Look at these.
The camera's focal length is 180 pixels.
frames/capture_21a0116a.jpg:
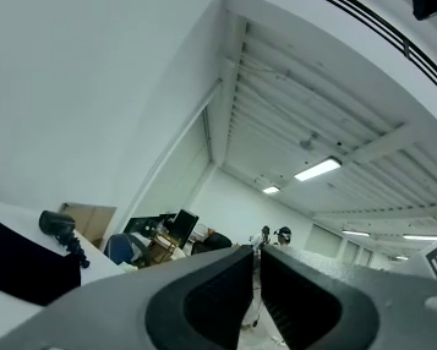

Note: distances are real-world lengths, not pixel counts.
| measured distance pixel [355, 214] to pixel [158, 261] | 4.33 m |
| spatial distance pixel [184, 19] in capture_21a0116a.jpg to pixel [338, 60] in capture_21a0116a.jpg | 1.05 m |
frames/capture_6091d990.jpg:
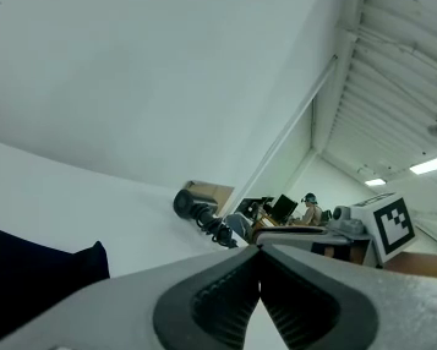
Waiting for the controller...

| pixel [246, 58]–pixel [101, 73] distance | 0.58 m |
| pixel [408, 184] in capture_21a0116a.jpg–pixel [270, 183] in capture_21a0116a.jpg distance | 3.32 m |
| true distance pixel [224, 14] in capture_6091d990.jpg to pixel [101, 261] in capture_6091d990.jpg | 0.72 m |
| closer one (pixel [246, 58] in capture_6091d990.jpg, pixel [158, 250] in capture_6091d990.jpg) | Pixel [158, 250] in capture_6091d990.jpg |
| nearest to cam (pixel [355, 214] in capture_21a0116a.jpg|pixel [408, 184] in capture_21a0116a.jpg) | Pixel [408, 184] in capture_21a0116a.jpg |
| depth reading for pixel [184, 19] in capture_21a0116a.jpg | 0.91 m |
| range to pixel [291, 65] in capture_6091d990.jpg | 1.00 m |
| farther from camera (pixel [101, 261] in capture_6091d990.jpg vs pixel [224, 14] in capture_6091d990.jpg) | Pixel [224, 14] in capture_6091d990.jpg |
